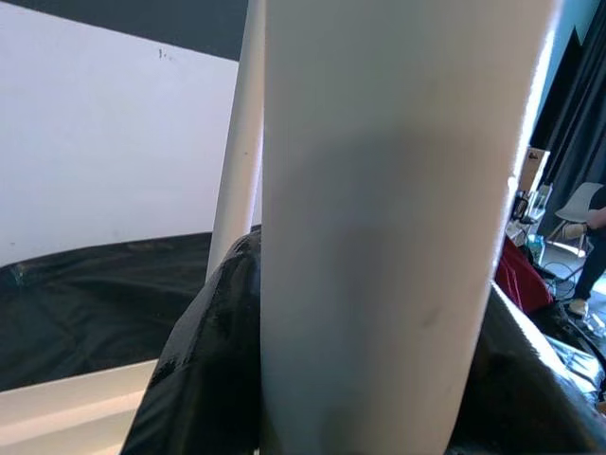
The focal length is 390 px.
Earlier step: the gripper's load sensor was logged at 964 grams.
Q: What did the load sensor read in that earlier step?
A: 964 grams
Q: What's the depth to the leg seen at (379, 238)? Give it in mm.
A: 55 millimetres.
Q: In the actual world, the leg seen at (379, 238) is how far from the spot at pixel (271, 158)? Give it in mm.
A: 21 millimetres.
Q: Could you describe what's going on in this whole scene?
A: A large, pale, smooth column-like object fills the middle of the view, with shiny black plastic-like material behind it and a white panel to the left. On the right, the background opens onto a room with a pale chair, a dark curtain, something red and part of a person.
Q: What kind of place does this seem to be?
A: a cluttered indoor room
Q: Length of the straight line joining the spot at pixel (342, 68) and the spot at pixel (476, 74)? Give it in mm.
A: 17 millimetres.
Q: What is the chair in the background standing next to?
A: a dark curtain
